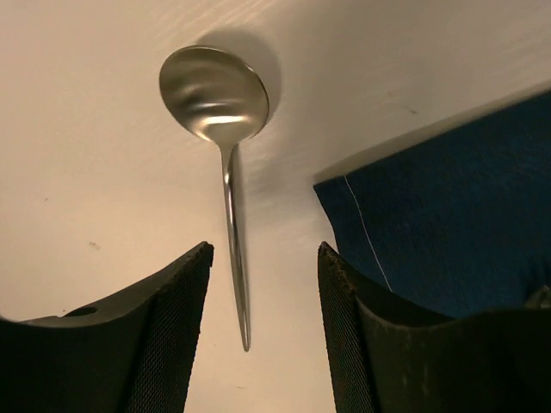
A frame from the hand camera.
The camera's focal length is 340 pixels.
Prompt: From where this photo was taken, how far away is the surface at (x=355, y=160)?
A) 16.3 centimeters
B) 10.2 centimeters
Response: A

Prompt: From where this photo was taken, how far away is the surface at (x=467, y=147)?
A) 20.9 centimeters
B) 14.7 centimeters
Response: B

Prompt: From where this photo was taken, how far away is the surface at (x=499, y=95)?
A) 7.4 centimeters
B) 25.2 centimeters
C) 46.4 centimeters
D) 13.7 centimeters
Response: D

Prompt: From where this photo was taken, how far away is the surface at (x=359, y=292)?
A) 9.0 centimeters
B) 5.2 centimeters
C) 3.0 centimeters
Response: A

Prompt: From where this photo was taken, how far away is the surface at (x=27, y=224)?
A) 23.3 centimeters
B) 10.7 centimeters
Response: A

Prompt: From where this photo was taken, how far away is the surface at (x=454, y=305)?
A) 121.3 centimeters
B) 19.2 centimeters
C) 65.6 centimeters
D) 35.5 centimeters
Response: B

